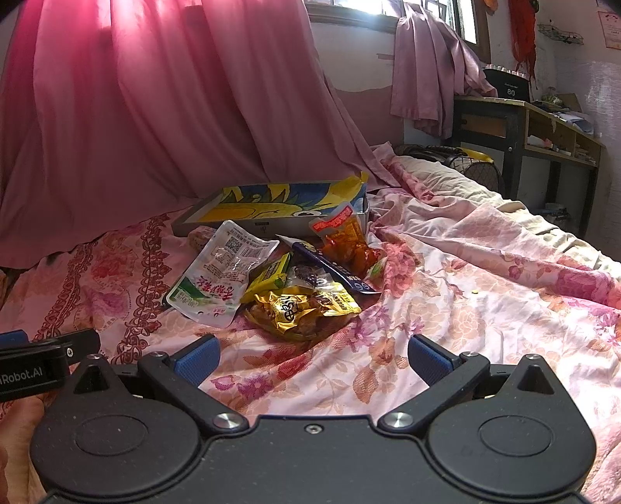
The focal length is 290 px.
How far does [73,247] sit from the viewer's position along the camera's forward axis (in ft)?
1.60

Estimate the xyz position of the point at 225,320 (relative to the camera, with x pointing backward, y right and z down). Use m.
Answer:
(-0.325, -0.104, 0.062)

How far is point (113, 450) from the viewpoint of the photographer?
38mm

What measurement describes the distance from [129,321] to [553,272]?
1.966ft

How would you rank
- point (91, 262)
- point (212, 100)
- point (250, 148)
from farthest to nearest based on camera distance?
point (250, 148)
point (212, 100)
point (91, 262)

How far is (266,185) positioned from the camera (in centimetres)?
69.5

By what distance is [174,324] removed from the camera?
1.034 feet

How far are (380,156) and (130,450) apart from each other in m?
0.84

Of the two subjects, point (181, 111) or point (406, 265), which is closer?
point (406, 265)

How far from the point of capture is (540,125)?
71.2 cm

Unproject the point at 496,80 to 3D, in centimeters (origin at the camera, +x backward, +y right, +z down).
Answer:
(-74.2, 67.5, -68.8)

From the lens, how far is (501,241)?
424 millimetres

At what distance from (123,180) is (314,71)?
0.59 meters

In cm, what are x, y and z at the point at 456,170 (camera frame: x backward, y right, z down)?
(-68.1, 38.2, -25.9)

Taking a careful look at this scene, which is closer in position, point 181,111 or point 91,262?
point 91,262

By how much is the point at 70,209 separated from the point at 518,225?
1.01m

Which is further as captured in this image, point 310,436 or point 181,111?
point 181,111

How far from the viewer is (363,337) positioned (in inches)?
11.67

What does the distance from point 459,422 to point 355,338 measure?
0.24m

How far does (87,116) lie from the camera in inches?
20.39

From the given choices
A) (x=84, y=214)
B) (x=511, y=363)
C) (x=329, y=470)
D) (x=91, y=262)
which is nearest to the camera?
(x=329, y=470)

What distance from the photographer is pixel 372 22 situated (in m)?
0.73

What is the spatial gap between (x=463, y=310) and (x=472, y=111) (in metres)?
0.90
